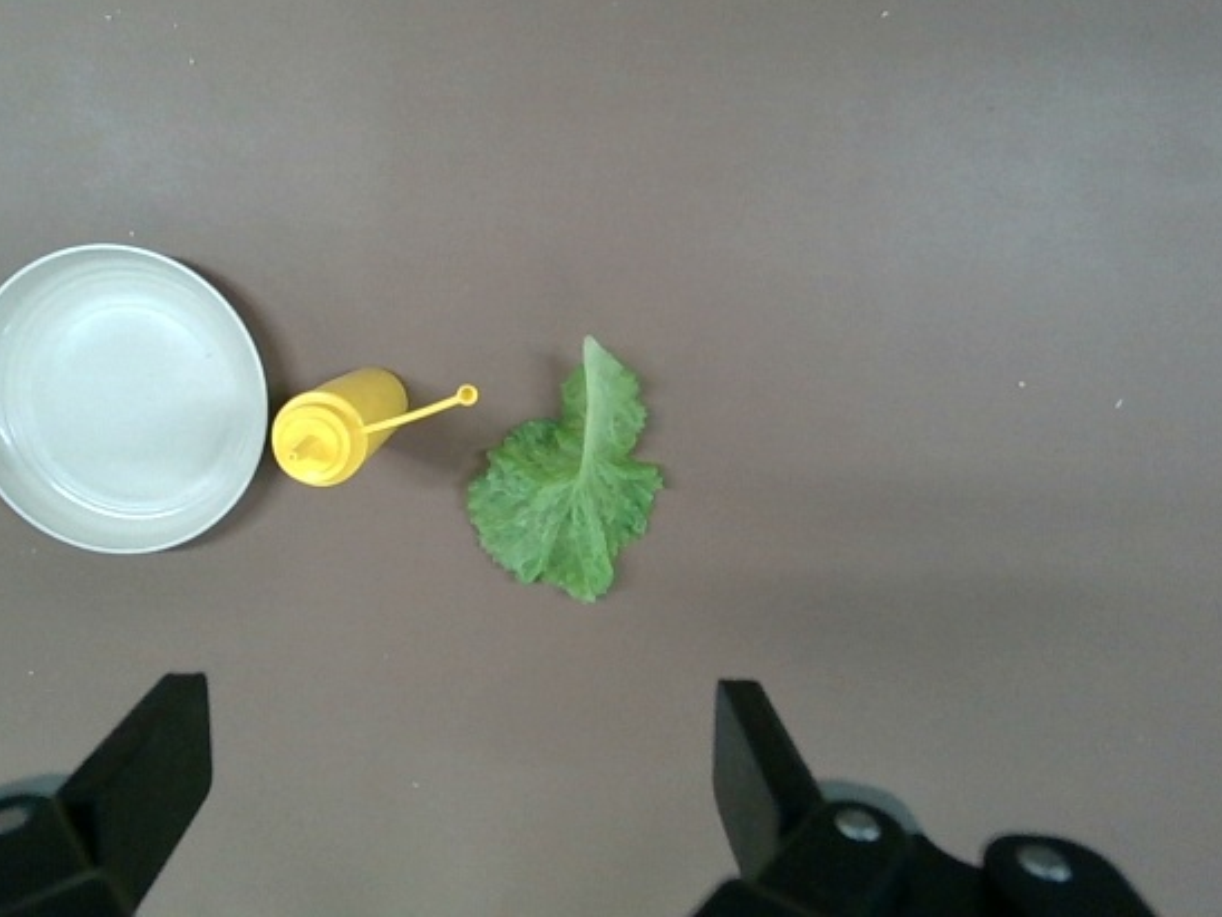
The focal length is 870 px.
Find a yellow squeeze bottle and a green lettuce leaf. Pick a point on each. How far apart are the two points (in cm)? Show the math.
Yellow squeeze bottle: pixel (335, 425), depth ≈ 41.3 cm
Green lettuce leaf: pixel (558, 503), depth ≈ 54.5 cm
Gap in the image plane ≈ 12.4 cm
Depth gap = 54.5 − 41.3 = 13.2 cm
Distance = √(gap in the image plane² + depth gap²) = √(12.4² + 13.2²) = 18.1 cm
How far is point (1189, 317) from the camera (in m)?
0.543
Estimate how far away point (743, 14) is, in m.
0.528
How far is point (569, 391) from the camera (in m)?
0.547
